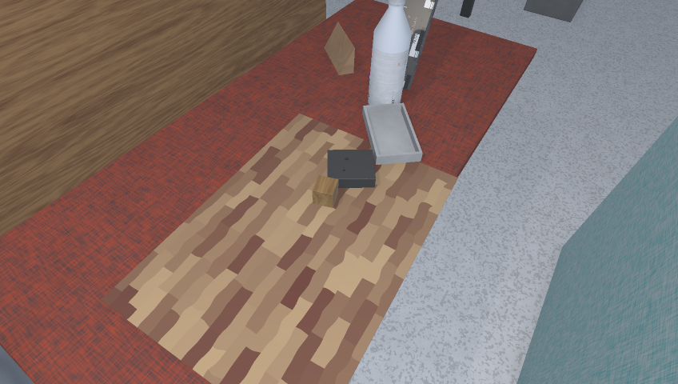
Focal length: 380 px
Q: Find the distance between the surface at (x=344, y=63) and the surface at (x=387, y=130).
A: 8.9 inches.
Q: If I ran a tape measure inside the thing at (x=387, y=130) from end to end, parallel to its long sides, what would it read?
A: 5.4 inches.
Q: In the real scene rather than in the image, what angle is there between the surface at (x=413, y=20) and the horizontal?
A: 54 degrees.
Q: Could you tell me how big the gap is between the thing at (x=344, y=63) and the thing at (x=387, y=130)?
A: 5.9 inches.
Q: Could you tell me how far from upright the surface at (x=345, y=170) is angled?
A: 89 degrees.
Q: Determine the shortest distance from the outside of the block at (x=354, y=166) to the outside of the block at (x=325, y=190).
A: 0.2 inches.
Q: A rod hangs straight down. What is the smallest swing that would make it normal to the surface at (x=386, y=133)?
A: 0 degrees.
